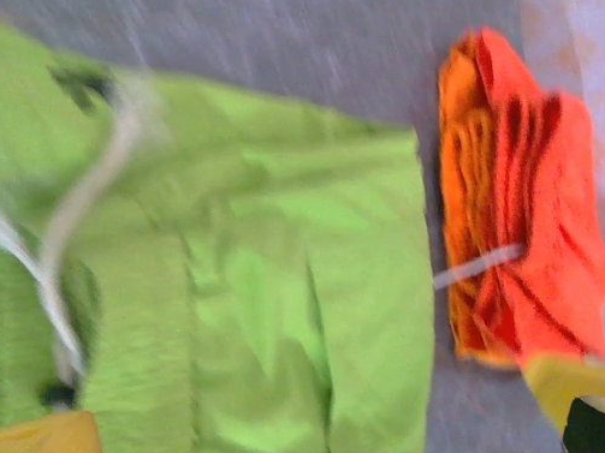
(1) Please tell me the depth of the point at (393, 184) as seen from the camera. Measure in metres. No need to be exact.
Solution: 0.28
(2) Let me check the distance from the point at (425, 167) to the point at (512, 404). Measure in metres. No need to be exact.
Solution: 0.26
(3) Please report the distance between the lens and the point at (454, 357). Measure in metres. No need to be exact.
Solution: 0.40
